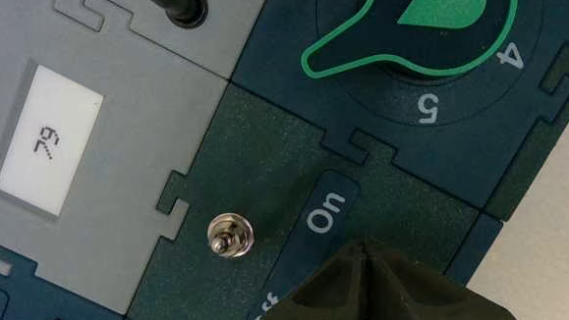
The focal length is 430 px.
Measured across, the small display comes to twenty-six millimetres.
